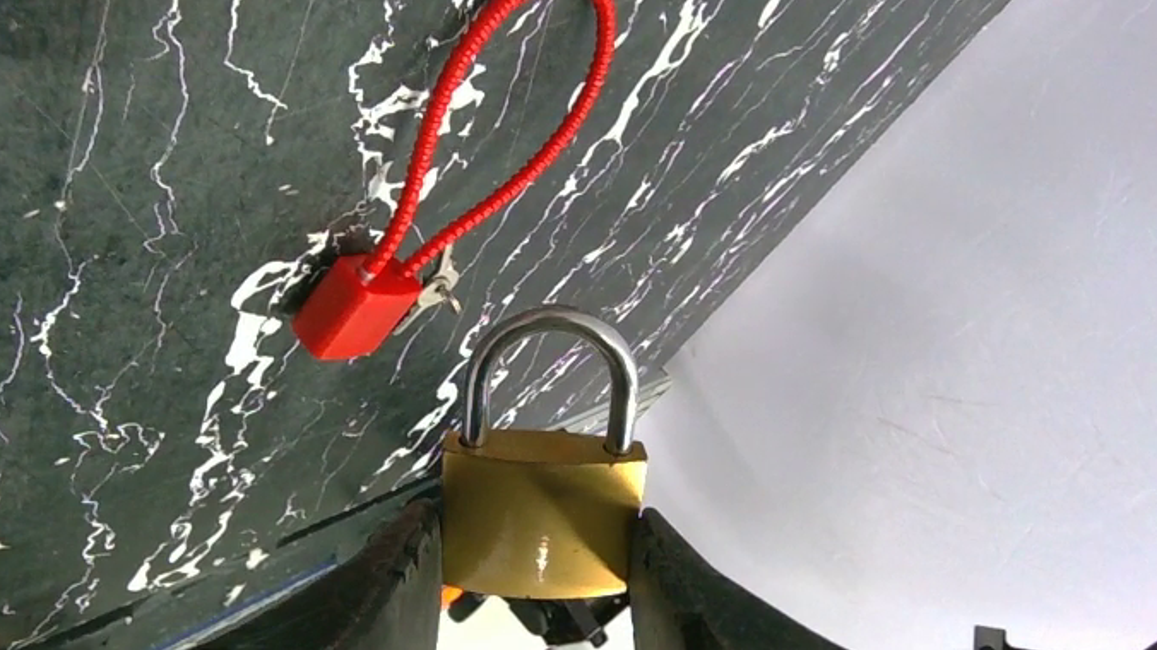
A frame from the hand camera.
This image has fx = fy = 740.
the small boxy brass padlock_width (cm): 4
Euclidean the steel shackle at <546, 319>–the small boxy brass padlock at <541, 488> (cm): 3
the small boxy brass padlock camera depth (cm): 13
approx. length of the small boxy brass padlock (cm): 5
